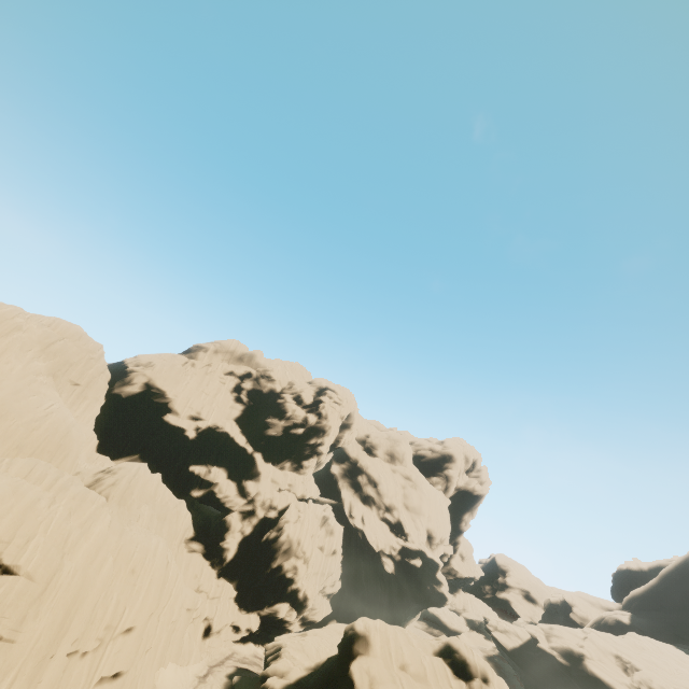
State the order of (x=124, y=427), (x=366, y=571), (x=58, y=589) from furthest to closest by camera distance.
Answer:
1. (x=366, y=571)
2. (x=124, y=427)
3. (x=58, y=589)

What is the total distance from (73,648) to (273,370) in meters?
45.9

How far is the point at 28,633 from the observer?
690 inches

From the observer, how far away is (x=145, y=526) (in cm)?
3428

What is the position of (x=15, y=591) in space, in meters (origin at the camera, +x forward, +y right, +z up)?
(18.17, -17.35, -13.03)

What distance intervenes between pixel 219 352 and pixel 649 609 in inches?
3905

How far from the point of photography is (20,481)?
884 inches

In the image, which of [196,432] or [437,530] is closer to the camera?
[196,432]

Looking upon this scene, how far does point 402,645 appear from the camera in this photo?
2553 centimetres

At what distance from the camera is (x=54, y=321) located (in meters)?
45.9

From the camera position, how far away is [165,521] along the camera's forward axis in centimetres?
3950

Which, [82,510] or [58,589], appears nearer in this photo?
[58,589]

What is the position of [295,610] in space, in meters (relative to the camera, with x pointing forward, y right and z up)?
(46.84, -6.66, -36.23)

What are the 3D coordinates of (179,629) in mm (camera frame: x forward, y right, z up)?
(33031, -15845, -27302)

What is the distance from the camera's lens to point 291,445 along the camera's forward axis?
183ft

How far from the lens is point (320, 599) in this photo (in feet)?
169

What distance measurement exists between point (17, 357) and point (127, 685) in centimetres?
2928

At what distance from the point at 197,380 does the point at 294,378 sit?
18172 mm

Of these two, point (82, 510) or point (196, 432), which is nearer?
point (82, 510)

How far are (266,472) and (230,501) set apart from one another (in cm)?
641

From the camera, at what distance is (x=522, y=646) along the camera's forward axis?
52594 millimetres

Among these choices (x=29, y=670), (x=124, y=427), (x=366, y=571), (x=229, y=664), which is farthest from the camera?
(x=366, y=571)

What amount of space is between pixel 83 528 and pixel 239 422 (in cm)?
3272
